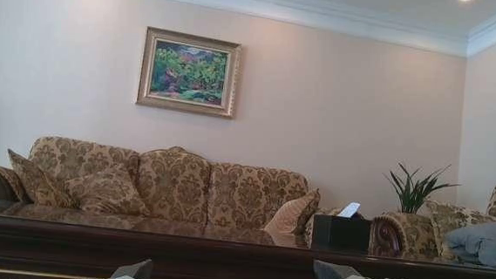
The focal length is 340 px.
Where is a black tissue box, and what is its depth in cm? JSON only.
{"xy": [332, 232], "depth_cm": 93.1}
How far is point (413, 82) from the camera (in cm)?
310.3
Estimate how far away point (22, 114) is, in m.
2.61
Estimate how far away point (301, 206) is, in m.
2.10
